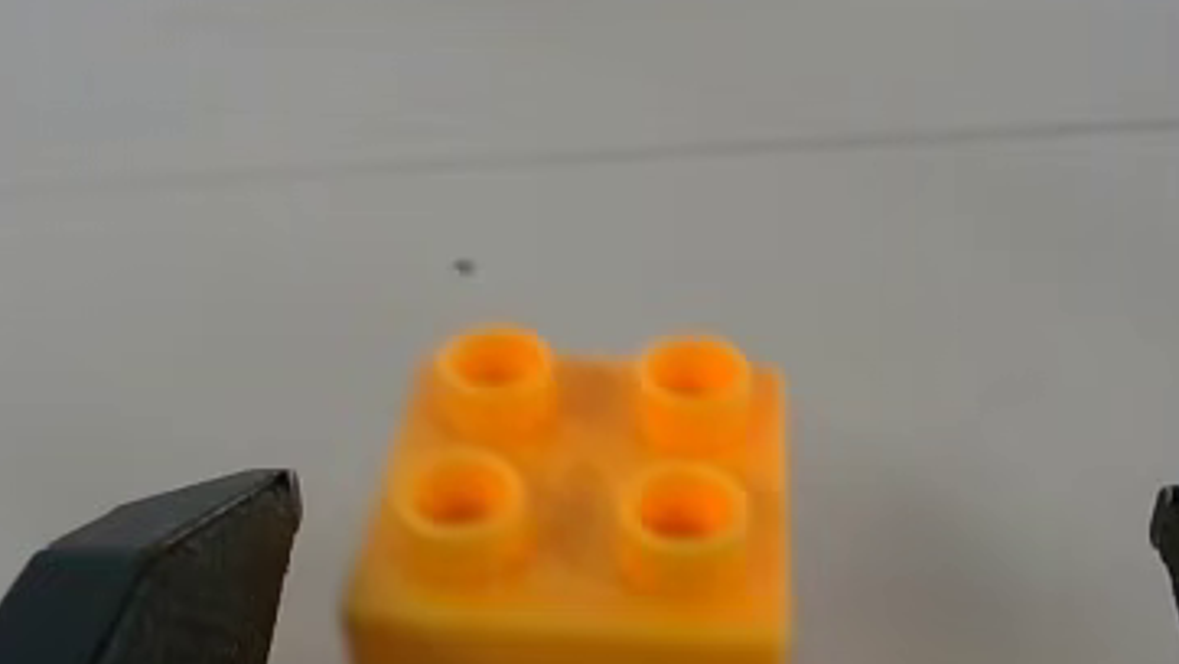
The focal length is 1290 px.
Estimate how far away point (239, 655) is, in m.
0.090
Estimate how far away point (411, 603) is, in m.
0.099
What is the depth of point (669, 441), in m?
0.112
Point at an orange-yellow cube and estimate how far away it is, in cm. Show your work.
Location: (565, 600)
Opposite edges: (345, 619), (788, 635)
Apparent span = √((788 − 345)² + (635 − 619)²) = 443 px
Physical span ≈ 3.4 cm
Distance from the camera = focal length × physical span / apparent span = 1290 × 3.4 / 443 = 9.9 cm
